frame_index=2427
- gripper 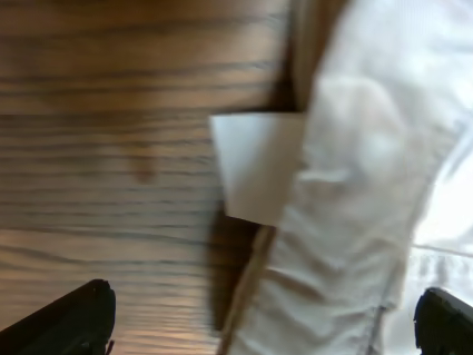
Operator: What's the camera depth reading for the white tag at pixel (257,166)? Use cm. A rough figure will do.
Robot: 12 centimetres
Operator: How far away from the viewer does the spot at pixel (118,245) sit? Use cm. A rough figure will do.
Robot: 13 centimetres
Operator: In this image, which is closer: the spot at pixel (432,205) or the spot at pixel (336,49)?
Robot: the spot at pixel (336,49)
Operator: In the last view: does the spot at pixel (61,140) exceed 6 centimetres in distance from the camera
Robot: yes
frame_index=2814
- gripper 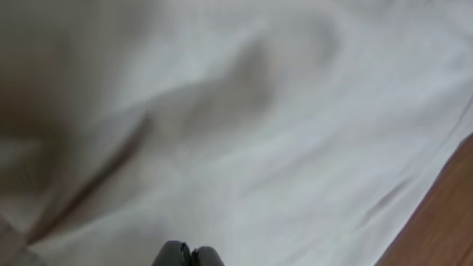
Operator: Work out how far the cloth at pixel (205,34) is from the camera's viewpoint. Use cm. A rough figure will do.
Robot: 17 centimetres
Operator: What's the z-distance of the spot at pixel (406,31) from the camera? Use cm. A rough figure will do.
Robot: 23 centimetres
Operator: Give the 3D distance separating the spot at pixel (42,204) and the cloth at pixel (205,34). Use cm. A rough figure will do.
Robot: 8 centimetres
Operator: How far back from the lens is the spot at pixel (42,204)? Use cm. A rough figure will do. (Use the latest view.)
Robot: 15 centimetres
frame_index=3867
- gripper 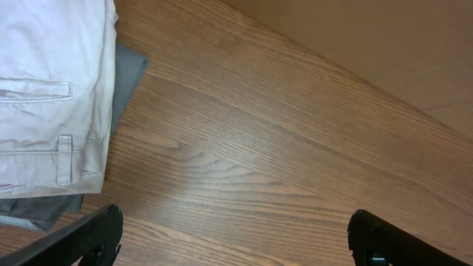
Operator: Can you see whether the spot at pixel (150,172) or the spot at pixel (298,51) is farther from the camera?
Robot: the spot at pixel (298,51)
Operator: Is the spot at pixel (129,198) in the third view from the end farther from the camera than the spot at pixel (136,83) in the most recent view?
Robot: no
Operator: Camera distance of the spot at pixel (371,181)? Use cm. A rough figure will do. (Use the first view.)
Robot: 12 centimetres
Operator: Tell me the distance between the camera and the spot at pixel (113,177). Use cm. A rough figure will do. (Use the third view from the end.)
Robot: 12 centimetres
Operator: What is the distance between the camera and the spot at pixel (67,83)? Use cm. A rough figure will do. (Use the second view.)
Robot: 15 centimetres
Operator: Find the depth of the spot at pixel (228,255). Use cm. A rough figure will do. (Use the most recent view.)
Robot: 37 centimetres
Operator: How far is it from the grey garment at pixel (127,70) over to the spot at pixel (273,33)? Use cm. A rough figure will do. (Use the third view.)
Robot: 26 centimetres
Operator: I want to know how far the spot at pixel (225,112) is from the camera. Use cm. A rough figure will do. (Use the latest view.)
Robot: 40 centimetres
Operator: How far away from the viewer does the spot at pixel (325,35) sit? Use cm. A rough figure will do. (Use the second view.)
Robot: 20 centimetres
